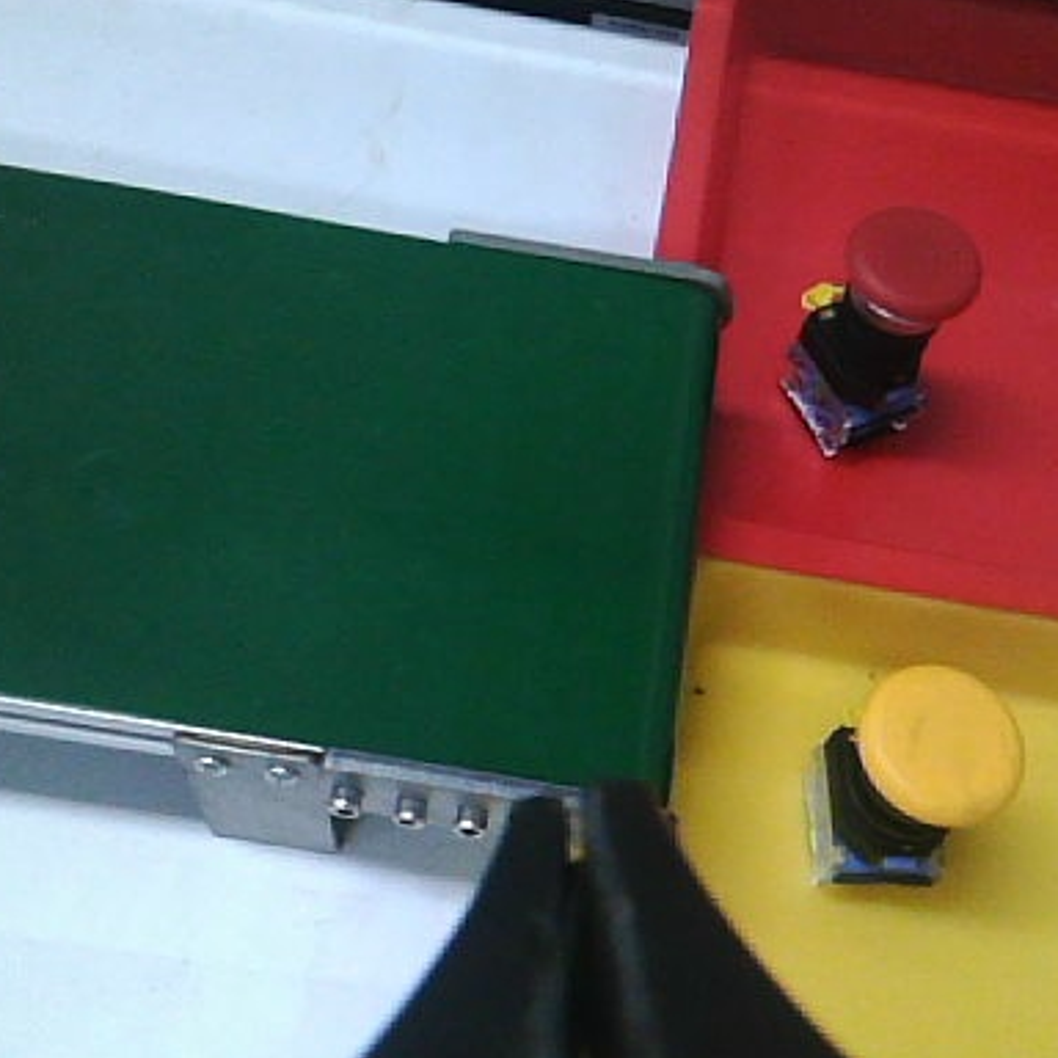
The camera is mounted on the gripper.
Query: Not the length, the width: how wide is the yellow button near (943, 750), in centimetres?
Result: 3.6
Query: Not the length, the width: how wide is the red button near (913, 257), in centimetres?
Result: 3.5
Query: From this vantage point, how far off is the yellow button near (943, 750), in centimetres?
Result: 30.9
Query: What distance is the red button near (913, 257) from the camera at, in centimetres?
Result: 37.2
